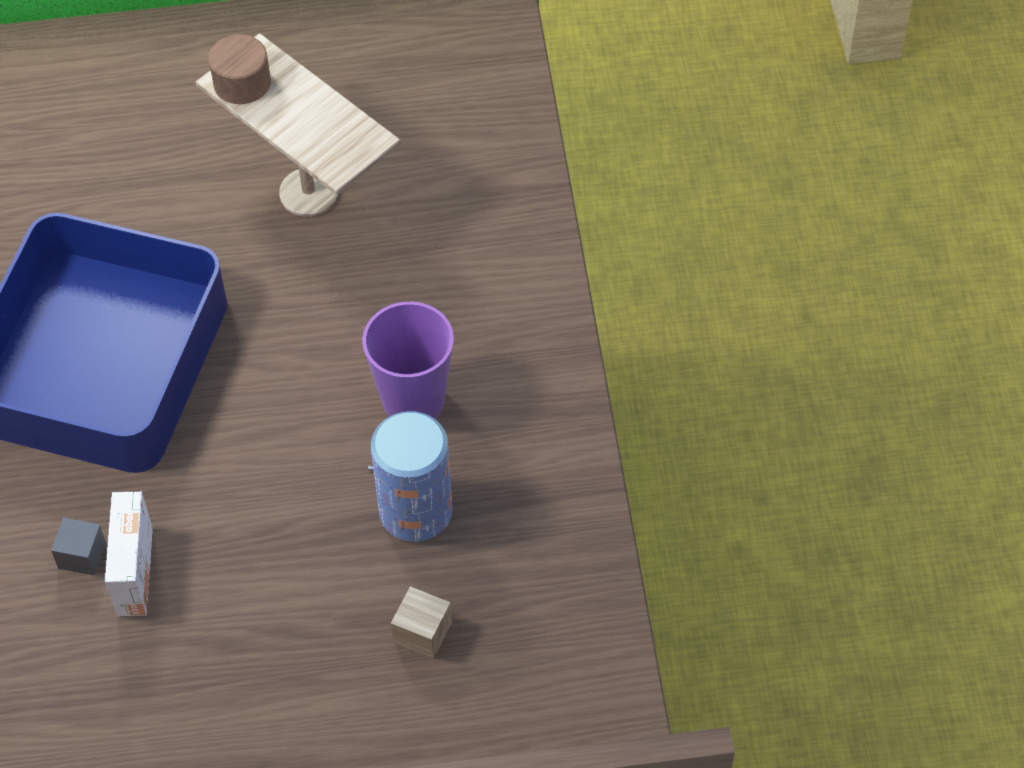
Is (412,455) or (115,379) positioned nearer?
(412,455)

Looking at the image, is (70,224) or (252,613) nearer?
(252,613)

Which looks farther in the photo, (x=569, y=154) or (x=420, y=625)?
(x=569, y=154)

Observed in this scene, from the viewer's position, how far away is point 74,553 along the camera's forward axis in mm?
1960

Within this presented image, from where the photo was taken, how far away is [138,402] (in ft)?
6.825

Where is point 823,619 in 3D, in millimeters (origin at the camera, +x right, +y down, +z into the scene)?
(393, 297, 2828)

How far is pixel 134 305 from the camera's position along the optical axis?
214.0 centimetres

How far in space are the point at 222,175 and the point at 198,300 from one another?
6.06 inches

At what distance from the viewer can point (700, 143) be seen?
324.5 cm

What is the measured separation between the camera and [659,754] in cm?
160.0

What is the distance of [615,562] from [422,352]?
10.51 inches

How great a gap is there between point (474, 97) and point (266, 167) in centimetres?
22.5

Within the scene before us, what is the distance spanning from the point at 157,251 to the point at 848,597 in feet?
3.682

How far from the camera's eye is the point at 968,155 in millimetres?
3227

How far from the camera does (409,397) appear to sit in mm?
2008

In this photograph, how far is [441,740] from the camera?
189.6 centimetres

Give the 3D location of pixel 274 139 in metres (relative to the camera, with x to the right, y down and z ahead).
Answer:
(-0.221, -0.228, 2.085)
